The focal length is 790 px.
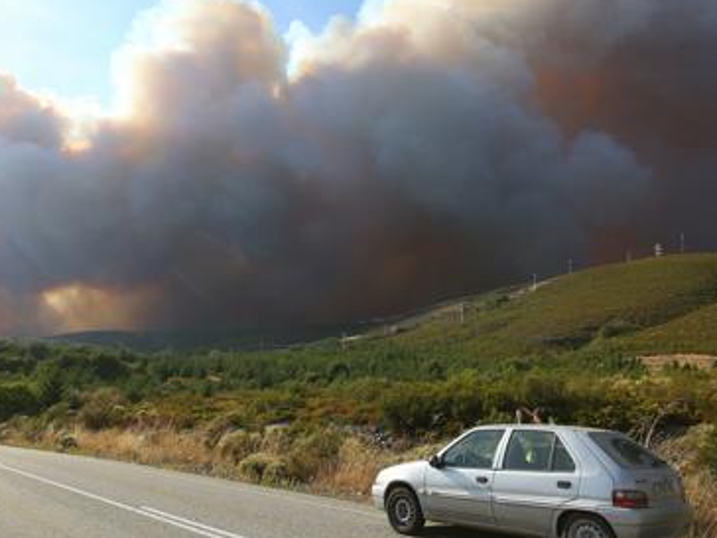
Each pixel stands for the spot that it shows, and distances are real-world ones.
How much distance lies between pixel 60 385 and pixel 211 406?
27.3 m

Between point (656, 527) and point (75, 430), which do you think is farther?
point (75, 430)

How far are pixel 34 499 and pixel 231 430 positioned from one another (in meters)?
14.1

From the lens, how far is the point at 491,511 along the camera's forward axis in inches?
369

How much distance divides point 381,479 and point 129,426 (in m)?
26.3

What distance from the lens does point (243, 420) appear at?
100 ft

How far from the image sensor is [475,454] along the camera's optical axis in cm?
991

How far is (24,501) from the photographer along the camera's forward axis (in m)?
13.4

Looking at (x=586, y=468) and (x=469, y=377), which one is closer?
(x=586, y=468)

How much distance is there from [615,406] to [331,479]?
1249 centimetres

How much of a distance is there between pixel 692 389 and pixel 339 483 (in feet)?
59.1

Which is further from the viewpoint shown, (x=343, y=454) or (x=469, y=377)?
(x=469, y=377)

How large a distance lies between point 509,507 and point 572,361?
5517 cm

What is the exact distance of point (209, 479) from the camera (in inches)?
693

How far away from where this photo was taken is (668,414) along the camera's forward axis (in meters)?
24.8

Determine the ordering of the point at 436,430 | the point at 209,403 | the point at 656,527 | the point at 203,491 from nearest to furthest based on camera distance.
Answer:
the point at 656,527, the point at 203,491, the point at 436,430, the point at 209,403

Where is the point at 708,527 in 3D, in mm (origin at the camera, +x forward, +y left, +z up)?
(10726, -4649, -3441)

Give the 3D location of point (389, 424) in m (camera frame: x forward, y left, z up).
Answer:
(28.68, -1.09, -5.62)

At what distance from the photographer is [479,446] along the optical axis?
32.6 feet

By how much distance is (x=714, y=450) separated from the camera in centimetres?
1791

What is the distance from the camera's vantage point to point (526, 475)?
9.15 m

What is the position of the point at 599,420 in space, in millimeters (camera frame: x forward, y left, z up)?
(24411, -7328, -4626)

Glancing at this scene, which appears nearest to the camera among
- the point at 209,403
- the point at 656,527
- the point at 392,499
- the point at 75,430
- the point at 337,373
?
the point at 656,527
